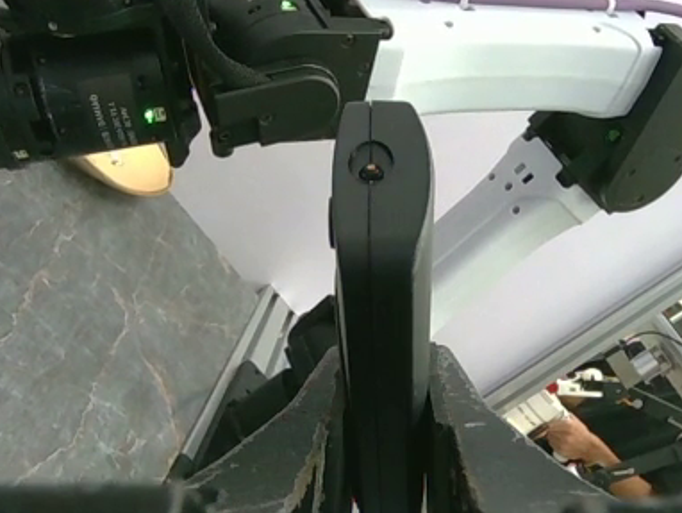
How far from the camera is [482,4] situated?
14.04 inches

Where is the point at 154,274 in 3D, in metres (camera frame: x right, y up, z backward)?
(-0.167, -0.016, -0.647)

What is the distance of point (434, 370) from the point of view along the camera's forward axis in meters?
0.12

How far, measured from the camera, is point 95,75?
285mm

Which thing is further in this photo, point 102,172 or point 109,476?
point 102,172

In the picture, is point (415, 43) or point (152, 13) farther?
point (415, 43)

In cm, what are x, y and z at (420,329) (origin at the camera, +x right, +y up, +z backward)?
(1.1, -1.0, -9.9)

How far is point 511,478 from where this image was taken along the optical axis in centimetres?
7.6

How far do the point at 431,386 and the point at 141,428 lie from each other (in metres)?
0.42

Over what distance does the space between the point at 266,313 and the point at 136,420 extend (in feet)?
1.07

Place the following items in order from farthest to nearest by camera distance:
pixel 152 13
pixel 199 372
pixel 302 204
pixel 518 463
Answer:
pixel 302 204, pixel 199 372, pixel 152 13, pixel 518 463

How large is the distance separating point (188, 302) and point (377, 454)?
1.891 feet

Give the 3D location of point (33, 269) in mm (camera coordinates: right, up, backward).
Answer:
(-213, -9, -503)

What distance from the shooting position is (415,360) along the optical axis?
100 millimetres

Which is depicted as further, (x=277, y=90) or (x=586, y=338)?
(x=586, y=338)

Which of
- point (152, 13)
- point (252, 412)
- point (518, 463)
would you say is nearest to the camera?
point (518, 463)

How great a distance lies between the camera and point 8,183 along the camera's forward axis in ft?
1.78

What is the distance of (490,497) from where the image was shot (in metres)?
0.07

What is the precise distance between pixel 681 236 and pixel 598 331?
6.08 inches

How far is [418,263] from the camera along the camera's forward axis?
0.09 m

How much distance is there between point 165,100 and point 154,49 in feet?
0.07

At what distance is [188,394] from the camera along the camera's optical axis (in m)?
0.57

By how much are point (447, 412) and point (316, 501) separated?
0.03 meters
